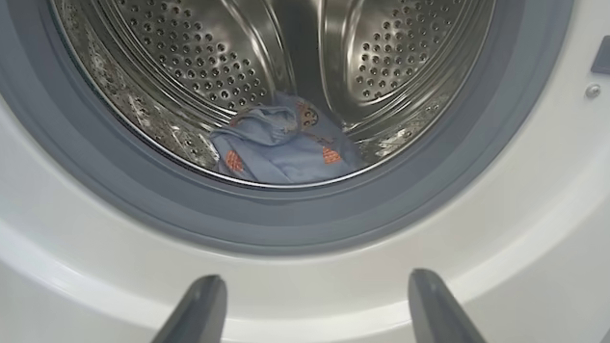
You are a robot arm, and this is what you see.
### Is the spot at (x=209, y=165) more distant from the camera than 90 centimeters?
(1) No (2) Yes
1

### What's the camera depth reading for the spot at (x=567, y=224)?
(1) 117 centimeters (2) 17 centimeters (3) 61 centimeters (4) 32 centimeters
4

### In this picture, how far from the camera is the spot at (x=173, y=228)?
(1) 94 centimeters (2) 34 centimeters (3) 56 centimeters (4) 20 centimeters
2

